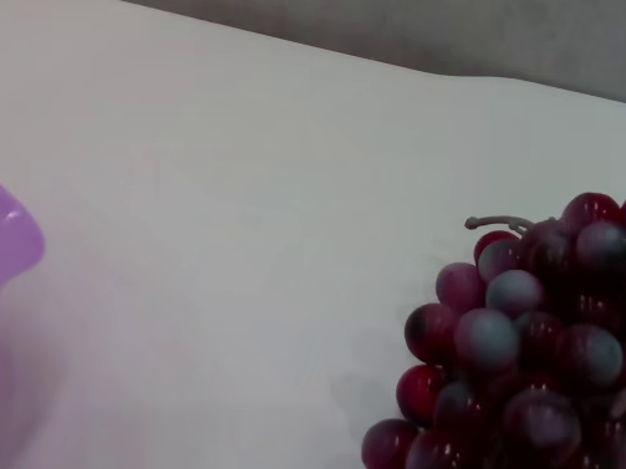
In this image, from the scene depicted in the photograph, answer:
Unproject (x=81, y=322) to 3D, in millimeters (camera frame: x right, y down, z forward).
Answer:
(-83, 32, 272)

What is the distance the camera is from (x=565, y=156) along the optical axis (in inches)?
16.88

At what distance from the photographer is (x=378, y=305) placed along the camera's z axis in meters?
0.300

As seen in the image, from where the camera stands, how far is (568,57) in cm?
49.4

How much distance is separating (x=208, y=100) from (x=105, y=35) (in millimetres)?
113

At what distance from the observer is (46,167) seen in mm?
356

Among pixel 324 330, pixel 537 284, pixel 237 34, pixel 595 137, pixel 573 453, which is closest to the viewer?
pixel 573 453

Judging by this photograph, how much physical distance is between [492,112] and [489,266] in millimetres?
227

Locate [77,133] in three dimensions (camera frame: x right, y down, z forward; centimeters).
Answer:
(-12.1, -5.2, 38.6)

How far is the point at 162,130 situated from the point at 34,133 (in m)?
0.064

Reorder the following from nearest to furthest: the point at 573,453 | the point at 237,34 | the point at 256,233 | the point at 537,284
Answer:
the point at 573,453
the point at 537,284
the point at 256,233
the point at 237,34

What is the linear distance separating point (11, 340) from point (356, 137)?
0.224 meters

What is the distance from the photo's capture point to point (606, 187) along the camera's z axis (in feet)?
1.331

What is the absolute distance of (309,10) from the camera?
54.7 cm

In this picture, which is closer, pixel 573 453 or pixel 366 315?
pixel 573 453

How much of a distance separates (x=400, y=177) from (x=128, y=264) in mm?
153

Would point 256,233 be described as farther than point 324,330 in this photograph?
Yes

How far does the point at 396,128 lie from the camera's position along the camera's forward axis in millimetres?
435

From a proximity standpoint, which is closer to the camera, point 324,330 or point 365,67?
point 324,330

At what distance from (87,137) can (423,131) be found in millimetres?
187

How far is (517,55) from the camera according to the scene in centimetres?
50.6

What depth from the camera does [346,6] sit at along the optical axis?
21.05 inches

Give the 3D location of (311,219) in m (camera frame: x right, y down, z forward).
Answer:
(-0.001, -0.007, 0.345)
